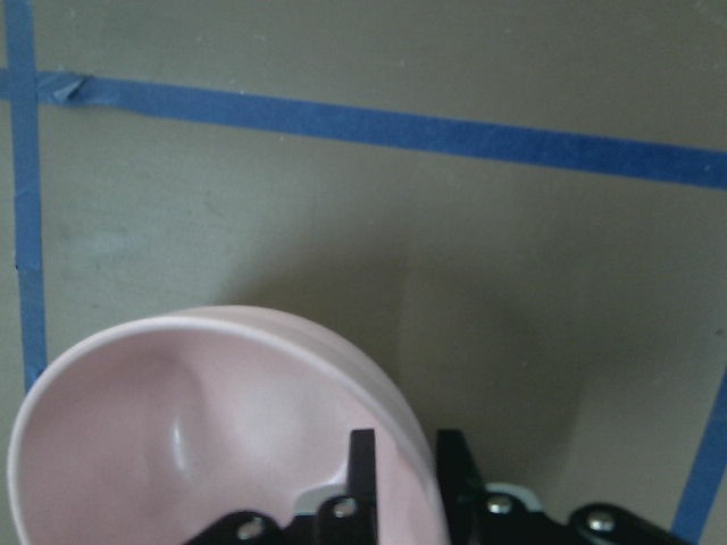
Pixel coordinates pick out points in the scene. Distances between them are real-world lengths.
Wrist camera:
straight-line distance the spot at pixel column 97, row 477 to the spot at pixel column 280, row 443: 5.5 centimetres
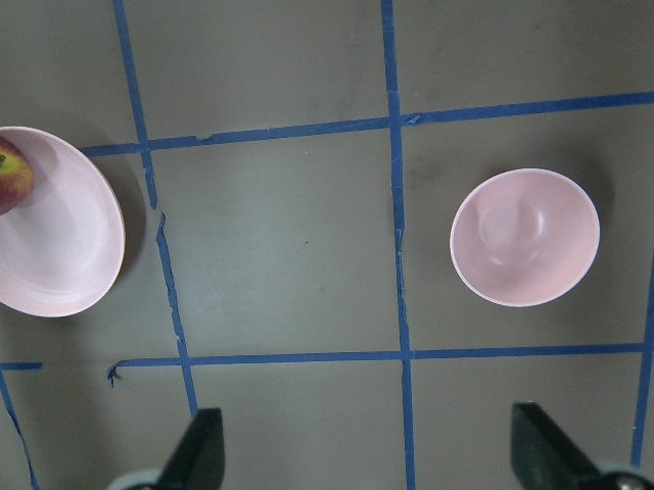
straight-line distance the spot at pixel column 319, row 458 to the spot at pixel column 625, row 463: 33.1 centimetres
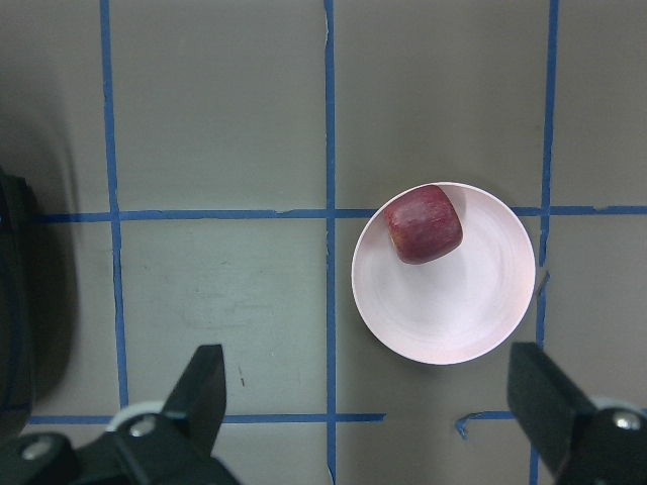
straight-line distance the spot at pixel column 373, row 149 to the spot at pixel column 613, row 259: 29.9 centimetres
